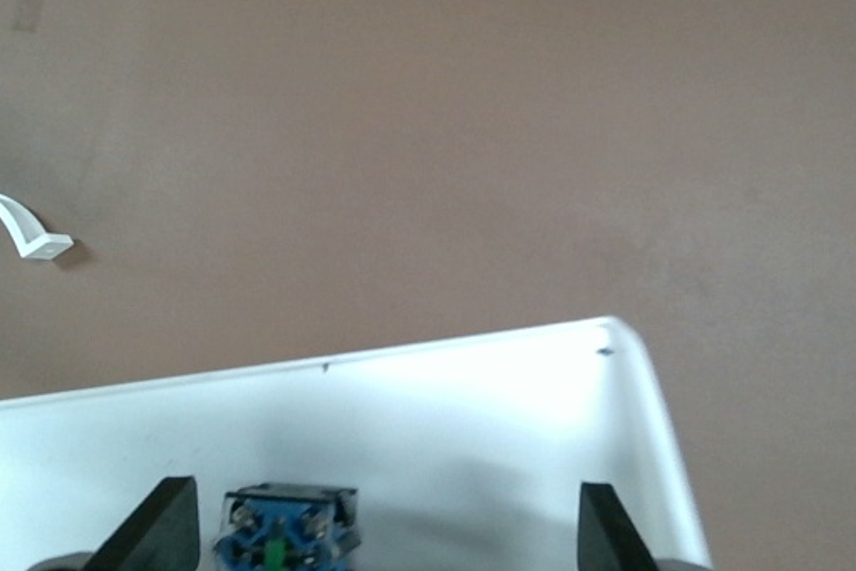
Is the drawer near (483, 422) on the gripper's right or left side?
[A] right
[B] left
[A]
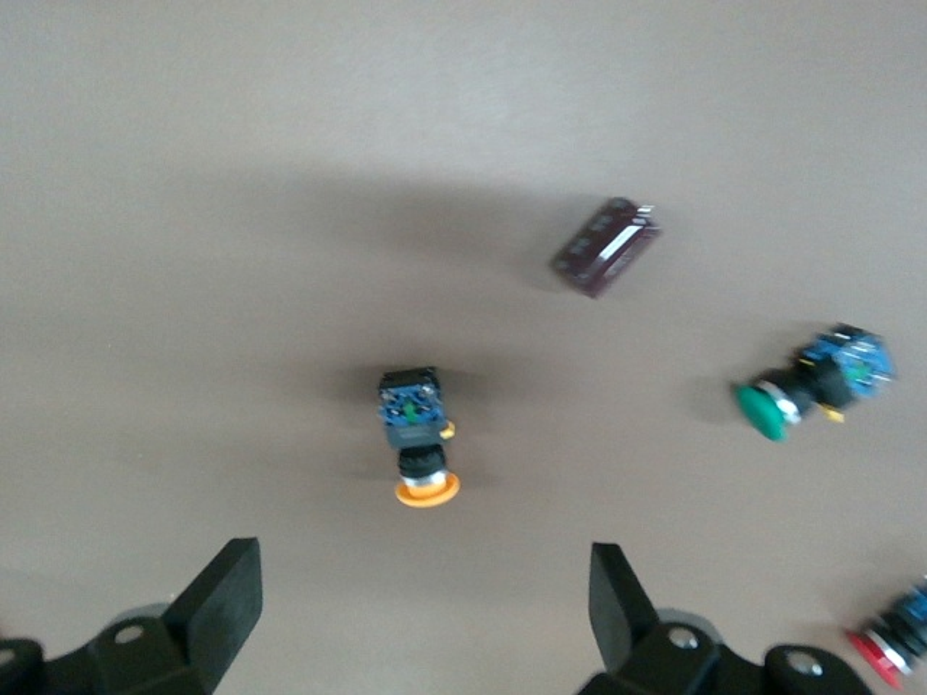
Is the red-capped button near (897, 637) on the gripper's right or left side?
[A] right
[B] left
[A]
